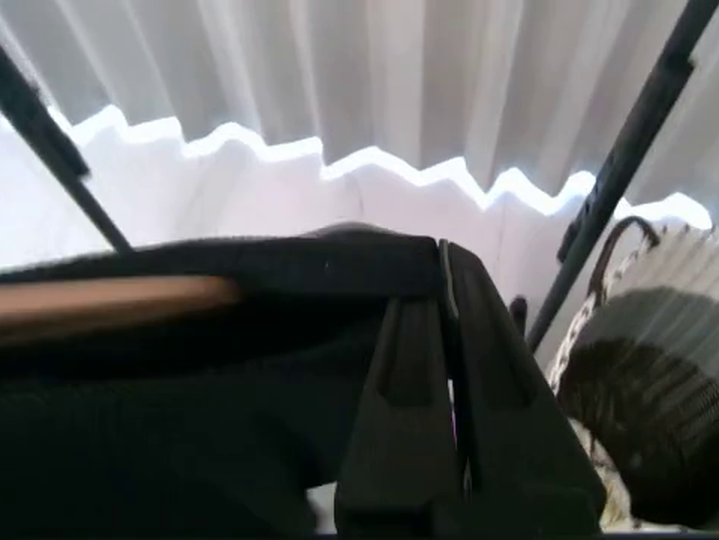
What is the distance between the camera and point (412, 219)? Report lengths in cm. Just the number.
119.6
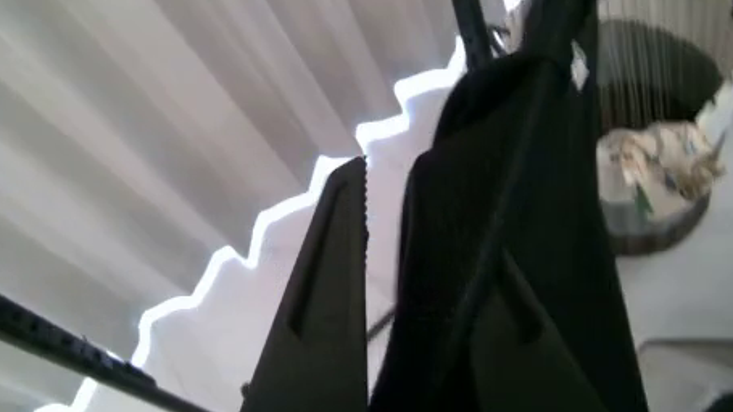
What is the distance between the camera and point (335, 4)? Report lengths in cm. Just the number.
129.0
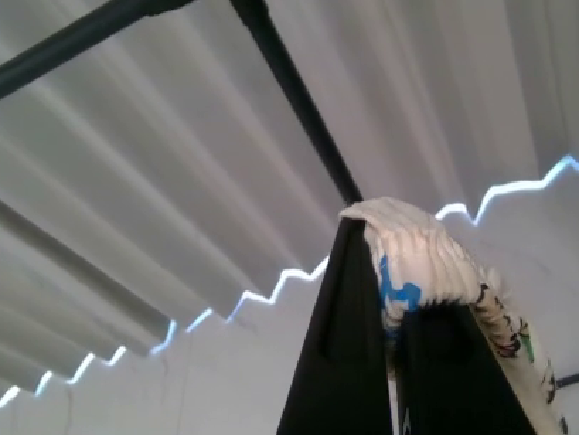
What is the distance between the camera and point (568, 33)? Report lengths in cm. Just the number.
99.3
